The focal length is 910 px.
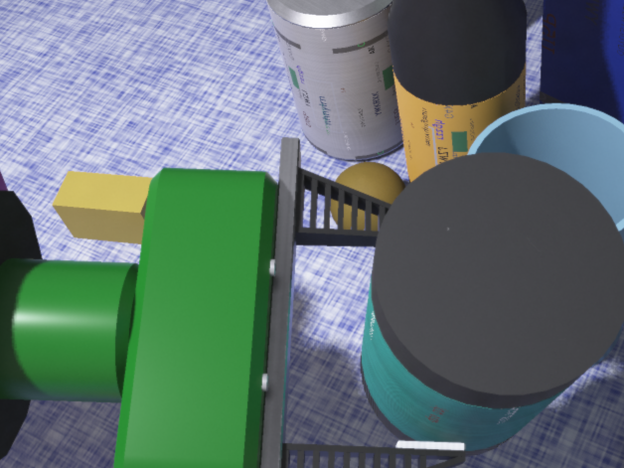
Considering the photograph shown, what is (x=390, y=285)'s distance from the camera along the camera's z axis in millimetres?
207

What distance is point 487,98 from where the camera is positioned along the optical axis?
0.387 meters

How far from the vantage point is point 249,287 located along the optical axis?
259 millimetres

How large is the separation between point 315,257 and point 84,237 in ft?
0.455

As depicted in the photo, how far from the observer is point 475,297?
206mm

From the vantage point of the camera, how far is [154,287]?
0.852 feet

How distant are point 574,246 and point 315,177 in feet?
0.329

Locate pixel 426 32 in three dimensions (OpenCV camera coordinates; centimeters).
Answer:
(4.7, -8.2, 36.6)

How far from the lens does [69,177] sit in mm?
520

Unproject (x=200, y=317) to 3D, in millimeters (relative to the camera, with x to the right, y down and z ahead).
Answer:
(-31, 23, 256)

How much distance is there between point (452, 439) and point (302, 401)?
200 mm

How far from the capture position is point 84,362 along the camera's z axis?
255mm

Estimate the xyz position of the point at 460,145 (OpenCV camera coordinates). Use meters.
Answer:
(0.068, -0.040, 0.410)

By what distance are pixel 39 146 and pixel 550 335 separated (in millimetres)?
452

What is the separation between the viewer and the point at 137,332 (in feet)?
0.839

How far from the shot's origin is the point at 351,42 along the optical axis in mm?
453
